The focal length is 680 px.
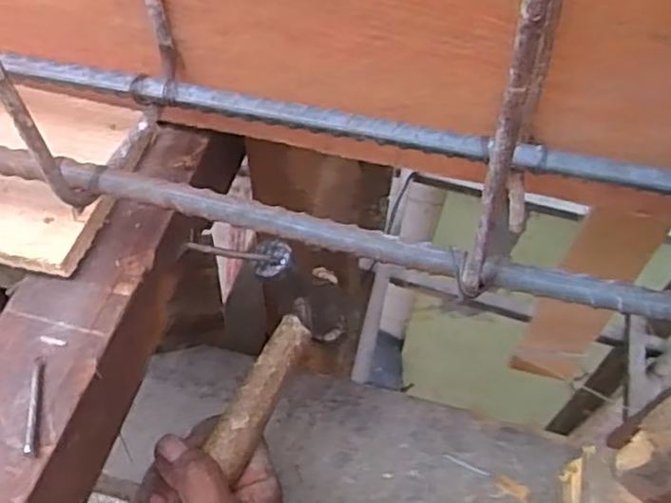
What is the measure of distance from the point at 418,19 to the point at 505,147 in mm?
105

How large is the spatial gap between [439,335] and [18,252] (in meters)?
2.141

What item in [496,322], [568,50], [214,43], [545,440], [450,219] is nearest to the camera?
[568,50]

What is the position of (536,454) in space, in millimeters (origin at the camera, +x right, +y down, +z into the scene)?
(147, 148, 496)

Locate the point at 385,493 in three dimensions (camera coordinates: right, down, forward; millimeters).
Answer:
(35, 171, 479)

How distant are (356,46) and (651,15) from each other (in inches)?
4.47

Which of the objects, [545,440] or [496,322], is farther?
[496,322]

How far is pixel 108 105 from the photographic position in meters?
0.348

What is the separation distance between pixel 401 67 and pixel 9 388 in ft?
0.692

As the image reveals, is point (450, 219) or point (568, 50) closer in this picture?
point (568, 50)

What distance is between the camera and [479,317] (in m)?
2.359

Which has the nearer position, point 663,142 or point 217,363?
point 663,142

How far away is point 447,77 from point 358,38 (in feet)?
0.136

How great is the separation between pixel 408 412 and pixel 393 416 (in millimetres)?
12

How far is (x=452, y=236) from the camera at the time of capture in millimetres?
1793

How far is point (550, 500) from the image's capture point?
0.478 m

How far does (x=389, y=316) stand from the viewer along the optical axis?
7.938ft

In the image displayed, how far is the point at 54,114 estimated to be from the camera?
1.126 ft

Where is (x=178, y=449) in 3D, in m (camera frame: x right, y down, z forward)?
(-0.084, 0.106, 0.362)

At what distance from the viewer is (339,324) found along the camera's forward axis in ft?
1.417

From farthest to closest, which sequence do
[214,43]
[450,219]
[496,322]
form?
1. [496,322]
2. [450,219]
3. [214,43]

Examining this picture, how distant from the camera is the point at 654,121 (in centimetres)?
28.2

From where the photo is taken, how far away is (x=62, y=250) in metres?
0.295
